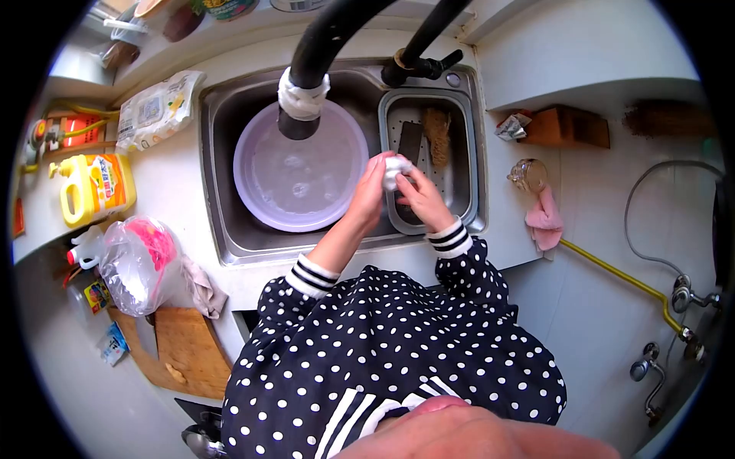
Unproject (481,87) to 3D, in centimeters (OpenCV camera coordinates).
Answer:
(25.2, -33.9, 41.9)

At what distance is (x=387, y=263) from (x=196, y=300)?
0.434 m

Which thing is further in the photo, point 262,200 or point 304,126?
point 262,200

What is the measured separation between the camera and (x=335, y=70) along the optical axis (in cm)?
42.5

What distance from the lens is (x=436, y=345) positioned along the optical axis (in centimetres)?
24.9

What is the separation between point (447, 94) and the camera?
45.0cm

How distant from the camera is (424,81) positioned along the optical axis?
0.438 metres

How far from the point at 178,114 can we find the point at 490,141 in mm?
658

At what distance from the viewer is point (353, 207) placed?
34.7 centimetres

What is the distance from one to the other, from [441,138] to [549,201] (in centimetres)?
31.8

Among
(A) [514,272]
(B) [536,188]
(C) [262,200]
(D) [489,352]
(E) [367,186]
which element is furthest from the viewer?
(A) [514,272]

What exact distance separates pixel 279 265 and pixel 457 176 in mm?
469

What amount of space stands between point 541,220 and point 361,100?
0.558m

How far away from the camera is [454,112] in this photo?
1.636 feet

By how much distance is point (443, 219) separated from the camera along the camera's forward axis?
35.2 centimetres

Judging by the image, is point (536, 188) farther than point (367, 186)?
Yes

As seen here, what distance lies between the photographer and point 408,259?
506 millimetres

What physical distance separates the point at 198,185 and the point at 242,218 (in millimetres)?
173

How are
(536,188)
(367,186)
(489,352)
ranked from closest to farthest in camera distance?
(489,352) < (367,186) < (536,188)

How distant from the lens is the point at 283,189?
57.1cm

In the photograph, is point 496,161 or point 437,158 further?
point 437,158

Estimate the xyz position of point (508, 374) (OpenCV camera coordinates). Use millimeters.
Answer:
(141, 145, 181)

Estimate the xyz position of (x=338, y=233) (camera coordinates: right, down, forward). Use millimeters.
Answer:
(-49, -1, 343)
